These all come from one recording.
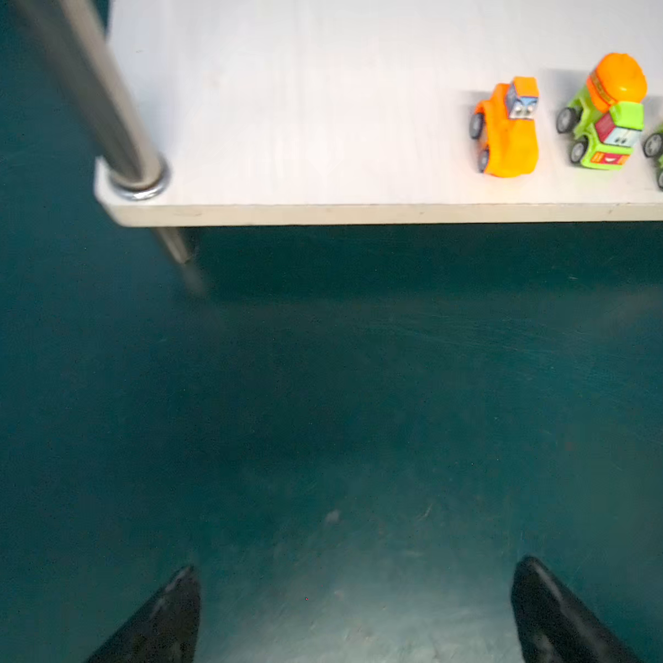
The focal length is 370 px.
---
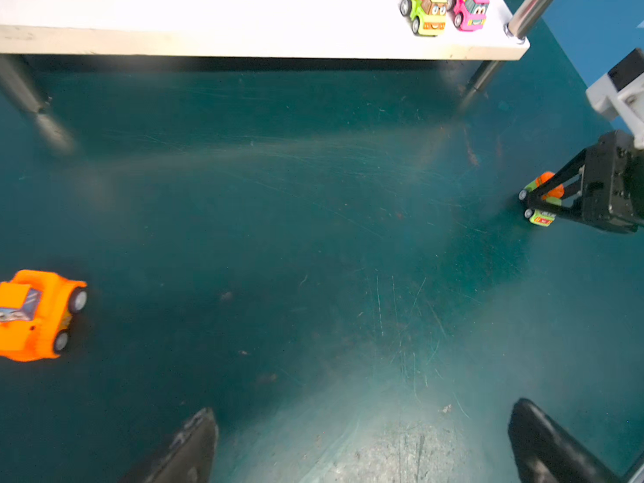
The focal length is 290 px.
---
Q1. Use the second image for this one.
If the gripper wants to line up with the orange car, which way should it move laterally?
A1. left

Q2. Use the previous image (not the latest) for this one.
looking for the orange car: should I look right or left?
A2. right

